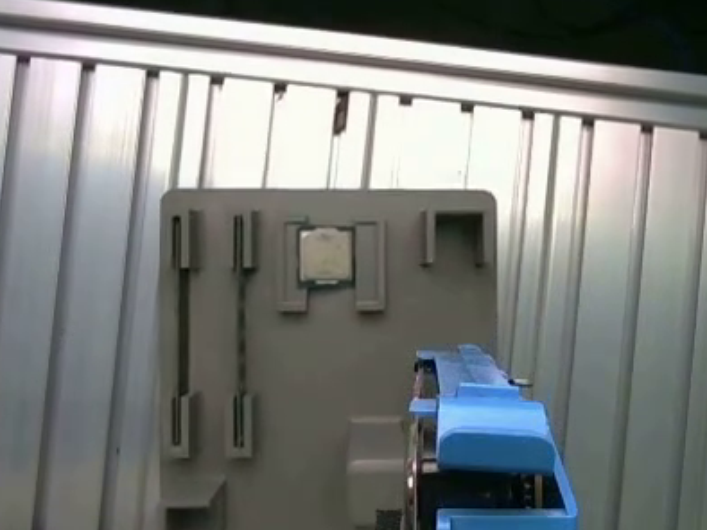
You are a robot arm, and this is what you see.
**Looking at this photo, is the disk at 497,516 or the square processor chip at 325,254 farther from where the picture was taken?**
square processor chip

**Which object has the greater depth, the spot at pixel 469,507 or the grey fixture plate at 235,381?**
grey fixture plate at 235,381

**For this image, determine the depth of the spot at pixel 174,358. (in centimetres)**
43.6

**distance camera the spot at pixel 318,450
(in centimetres)**
44.2

**Between the disk at 497,516 and the square processor chip at 325,254, how far is it, in centimetres?**
33.8

**How much distance separates the camera from the spot at pixel 555,194, in centimetres?**
45.0

**How far apart, point to point, are the grey fixture plate at 235,381 and the spot at pixel 200,106, in centimetres?**
17.3

